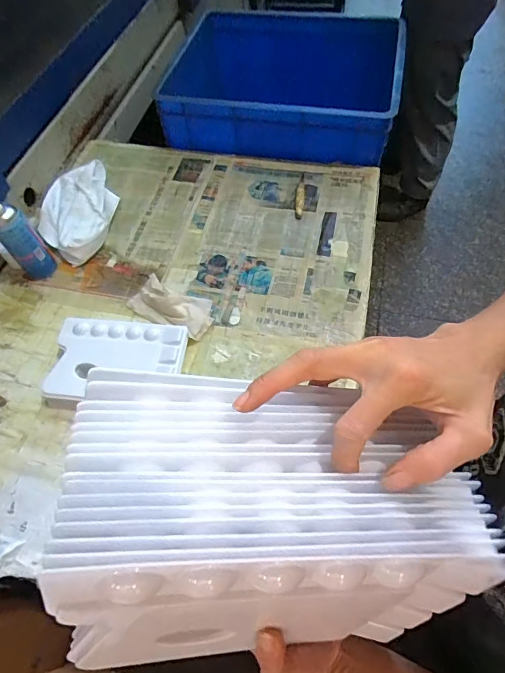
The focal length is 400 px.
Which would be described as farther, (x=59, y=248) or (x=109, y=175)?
(x=109, y=175)

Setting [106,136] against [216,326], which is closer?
[216,326]

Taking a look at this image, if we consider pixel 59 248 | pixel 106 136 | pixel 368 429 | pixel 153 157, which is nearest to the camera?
pixel 368 429

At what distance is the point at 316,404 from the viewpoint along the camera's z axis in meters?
0.27

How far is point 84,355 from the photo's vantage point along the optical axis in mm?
726

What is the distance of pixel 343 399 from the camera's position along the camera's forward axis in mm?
276

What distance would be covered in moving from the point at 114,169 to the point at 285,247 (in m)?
0.53

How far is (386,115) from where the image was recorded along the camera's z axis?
2.865 ft

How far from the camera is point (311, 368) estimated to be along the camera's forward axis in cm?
22.9

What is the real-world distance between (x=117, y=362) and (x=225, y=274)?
285 mm

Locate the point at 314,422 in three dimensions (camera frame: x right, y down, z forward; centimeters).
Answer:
(4.0, 5.5, 25.8)

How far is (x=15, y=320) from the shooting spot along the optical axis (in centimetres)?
81.8

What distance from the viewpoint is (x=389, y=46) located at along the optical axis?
112.7 centimetres

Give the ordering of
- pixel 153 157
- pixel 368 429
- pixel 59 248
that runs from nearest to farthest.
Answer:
pixel 368 429 → pixel 59 248 → pixel 153 157

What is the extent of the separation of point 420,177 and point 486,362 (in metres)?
1.62

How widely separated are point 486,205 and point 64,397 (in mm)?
1839

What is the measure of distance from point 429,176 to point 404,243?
27.5 cm

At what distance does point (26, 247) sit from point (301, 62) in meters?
1.06

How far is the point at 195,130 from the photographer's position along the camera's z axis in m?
1.02

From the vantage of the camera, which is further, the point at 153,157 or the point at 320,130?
the point at 153,157

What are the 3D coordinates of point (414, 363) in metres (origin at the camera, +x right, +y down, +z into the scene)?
(0.090, 0.015, 0.223)

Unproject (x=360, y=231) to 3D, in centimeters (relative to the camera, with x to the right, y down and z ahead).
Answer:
(23.8, -23.1, 88.2)

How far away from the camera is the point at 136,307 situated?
810mm
